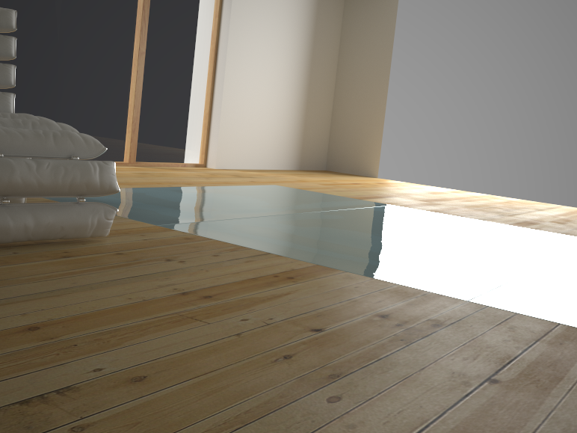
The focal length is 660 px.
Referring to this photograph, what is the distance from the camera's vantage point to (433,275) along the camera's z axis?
252cm

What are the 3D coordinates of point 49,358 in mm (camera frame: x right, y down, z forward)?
(-469, 278, 1328)

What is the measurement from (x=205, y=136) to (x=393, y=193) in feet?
6.47

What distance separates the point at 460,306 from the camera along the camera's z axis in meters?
2.10

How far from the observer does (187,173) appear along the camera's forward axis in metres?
5.73

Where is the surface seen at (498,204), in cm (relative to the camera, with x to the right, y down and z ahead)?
(192, -11, 603)

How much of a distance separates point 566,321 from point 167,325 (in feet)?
4.02

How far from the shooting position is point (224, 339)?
1.55m

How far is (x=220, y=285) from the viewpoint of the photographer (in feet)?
6.69

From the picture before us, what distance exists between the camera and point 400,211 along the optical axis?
4.61 m

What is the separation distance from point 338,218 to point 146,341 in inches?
97.1

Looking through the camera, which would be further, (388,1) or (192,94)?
(388,1)

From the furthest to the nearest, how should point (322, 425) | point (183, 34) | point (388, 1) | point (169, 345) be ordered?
point (388, 1) > point (183, 34) > point (169, 345) > point (322, 425)

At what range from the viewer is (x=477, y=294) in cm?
229

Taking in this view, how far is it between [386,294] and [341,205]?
8.04ft

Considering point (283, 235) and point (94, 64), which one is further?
point (94, 64)

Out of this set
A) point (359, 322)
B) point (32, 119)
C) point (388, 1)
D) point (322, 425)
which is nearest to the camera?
point (322, 425)

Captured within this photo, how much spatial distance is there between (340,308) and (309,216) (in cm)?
192

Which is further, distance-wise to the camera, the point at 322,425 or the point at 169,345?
the point at 169,345

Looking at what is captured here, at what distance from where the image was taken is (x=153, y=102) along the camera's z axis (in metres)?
5.98

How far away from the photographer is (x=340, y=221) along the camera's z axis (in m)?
3.74

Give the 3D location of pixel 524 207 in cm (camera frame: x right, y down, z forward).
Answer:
(215, -8, 602)

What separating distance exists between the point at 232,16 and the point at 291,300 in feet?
16.5
